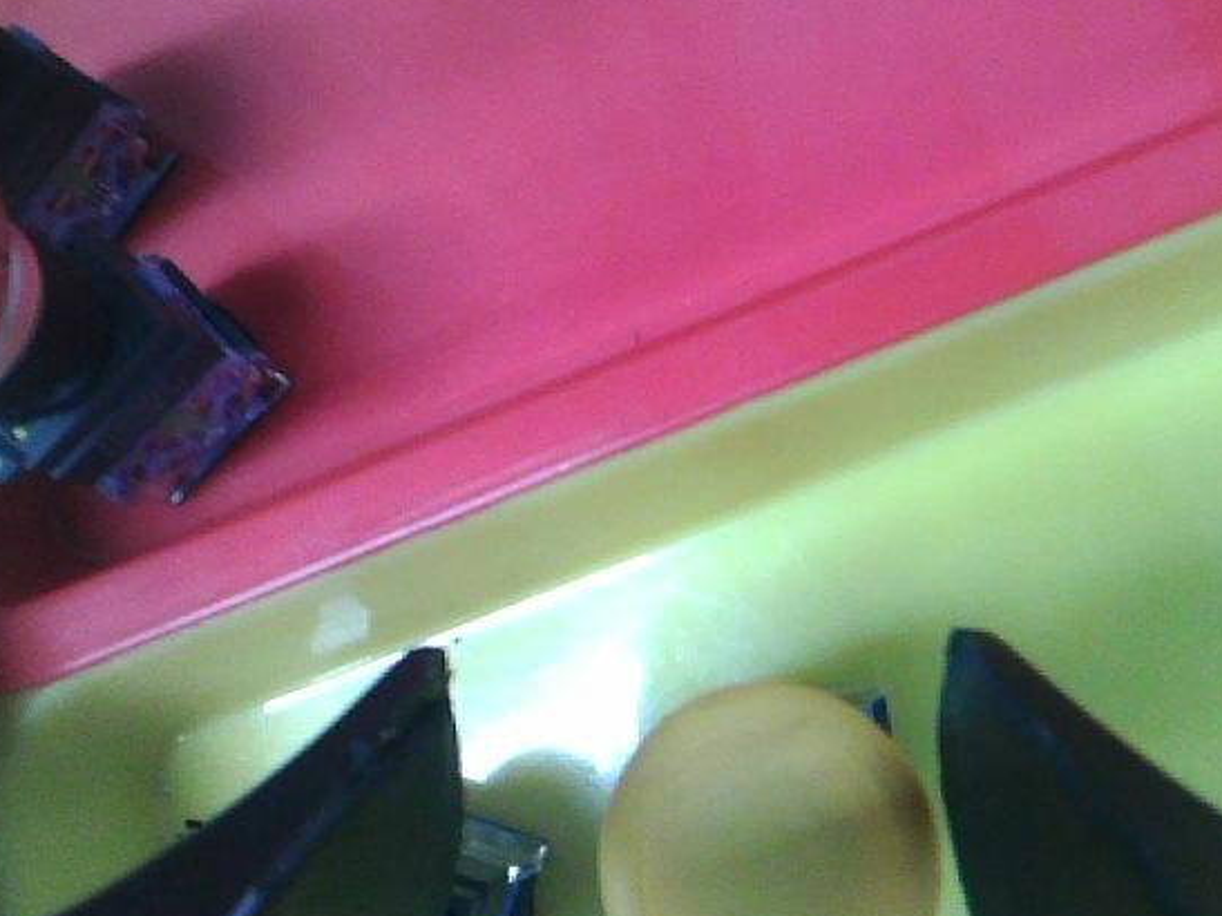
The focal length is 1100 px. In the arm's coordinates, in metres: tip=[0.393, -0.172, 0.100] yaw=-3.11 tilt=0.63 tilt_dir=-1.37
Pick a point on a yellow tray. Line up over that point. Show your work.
Yellow tray: pixel (1138, 470)
Spot straight below the gripper: (731, 724)
Error right in the picture ≈ 0.066 m
Error up in the picture ≈ 0.043 m
Picture right, in the arm's axes = (cos(yaw), sin(yaw)) = (cos(-3.11), sin(-3.11)) = (-1.000, -0.032)
Picture up, in the arm's axes = (-sin(yaw), cos(yaw)) = (0.032, -1.000)
Move = error right × picture right + error up × picture up = 0.066 × (-1.000, -0.032) + 0.043 × (0.032, -1.000) = (-0.065, -0.045) m
New position = tip + move = (0.393, -0.172) + (-0.065, -0.045) = (0.328, -0.217) m
Length of the move = √((-0.065)² + (-0.045)²) = 0.079 m
Lined up to begin with (within 0.02 m)? 0.079 ≥ 0.02, so no
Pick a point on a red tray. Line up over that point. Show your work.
Red tray: pixel (548, 186)
Spot straight below the gripper: (731, 724)
Error right in the picture ≈ -0.041 m
Error up in the picture ≈ 0.104 m
Picture right, in the arm's axes = (cos(yaw), sin(yaw)) = (cos(-3.11), sin(-3.11)) = (-1.000, -0.032)
Picture up, in the arm's axes = (-sin(yaw), cos(yaw)) = (0.032, -1.000)
Move = error right × picture right + error up × picture up = -0.041 × (-1.000, -0.032) + 0.104 × (0.032, -1.000) = (0.044, -0.103) m
New position = tip + move = (0.393, -0.172) + (0.044, -0.103) = (0.437, -0.275) m
Length of the move = √(0.044² + (-0.103)²) = 0.112 m
Lined up to begin with (within 0.02 m)? 0.112 ≥ 0.02, so no
